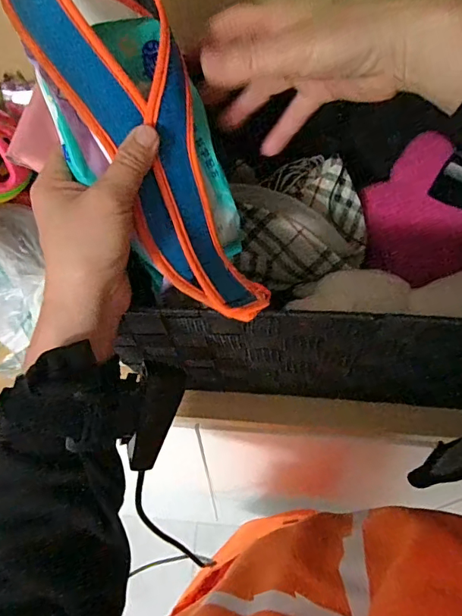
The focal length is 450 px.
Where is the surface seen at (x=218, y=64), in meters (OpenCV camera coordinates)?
(-0.008, -0.147, 0.274)

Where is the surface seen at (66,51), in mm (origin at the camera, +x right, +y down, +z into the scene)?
(-95, -148, 257)

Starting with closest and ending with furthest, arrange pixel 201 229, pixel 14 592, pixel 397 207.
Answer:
pixel 14 592 < pixel 201 229 < pixel 397 207

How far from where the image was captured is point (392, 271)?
47.0 cm

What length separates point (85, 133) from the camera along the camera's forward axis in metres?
0.280

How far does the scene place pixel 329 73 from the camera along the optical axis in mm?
281

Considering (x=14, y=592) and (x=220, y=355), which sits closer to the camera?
(x=14, y=592)

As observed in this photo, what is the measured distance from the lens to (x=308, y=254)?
48.1cm

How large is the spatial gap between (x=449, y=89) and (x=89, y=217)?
0.720 ft

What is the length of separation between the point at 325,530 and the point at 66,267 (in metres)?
0.238

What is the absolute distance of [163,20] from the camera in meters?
0.280

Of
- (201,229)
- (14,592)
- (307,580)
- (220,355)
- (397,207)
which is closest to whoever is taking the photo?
(14,592)

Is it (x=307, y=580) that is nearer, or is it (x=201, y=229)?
(x=307, y=580)

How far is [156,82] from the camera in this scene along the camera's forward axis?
0.284m

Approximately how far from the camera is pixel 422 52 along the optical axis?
0.263 m

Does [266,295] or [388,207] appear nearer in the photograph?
[266,295]

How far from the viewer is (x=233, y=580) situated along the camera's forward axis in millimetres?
299

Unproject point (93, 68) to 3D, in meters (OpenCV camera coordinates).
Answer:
(-0.082, -0.142, 0.266)

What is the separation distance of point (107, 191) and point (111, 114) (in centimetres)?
5.4

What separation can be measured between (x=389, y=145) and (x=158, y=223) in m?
0.328

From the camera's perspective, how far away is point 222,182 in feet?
1.122

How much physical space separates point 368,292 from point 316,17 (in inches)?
9.84

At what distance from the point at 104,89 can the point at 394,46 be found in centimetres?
17.0
